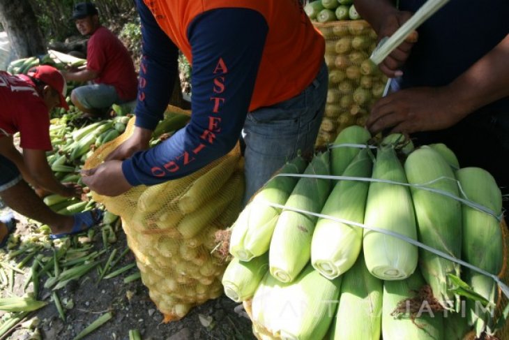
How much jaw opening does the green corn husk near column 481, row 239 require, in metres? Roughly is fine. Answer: About 0.07 metres
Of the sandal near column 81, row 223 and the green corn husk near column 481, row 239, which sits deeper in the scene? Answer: The sandal
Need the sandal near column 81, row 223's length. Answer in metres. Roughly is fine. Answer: About 0.27 metres
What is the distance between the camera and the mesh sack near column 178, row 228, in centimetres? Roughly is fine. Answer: About 131 centimetres
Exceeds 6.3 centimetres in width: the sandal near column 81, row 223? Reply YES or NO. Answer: YES
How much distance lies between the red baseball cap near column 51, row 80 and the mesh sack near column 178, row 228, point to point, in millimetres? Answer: About 1139 millimetres
